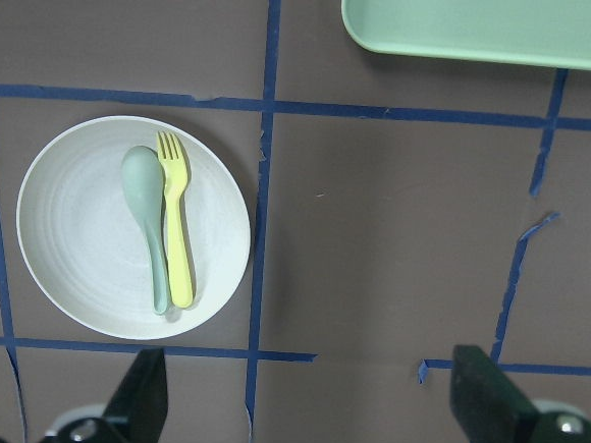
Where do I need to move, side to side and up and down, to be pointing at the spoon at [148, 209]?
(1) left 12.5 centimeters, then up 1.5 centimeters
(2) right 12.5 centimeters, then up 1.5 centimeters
1
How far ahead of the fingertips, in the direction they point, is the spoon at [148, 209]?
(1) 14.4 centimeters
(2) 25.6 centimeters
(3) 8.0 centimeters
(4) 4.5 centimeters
2
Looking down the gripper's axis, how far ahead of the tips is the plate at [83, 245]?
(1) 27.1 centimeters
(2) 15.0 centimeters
1
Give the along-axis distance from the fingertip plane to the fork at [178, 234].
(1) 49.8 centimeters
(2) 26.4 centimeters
2
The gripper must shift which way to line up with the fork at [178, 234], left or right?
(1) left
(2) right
1
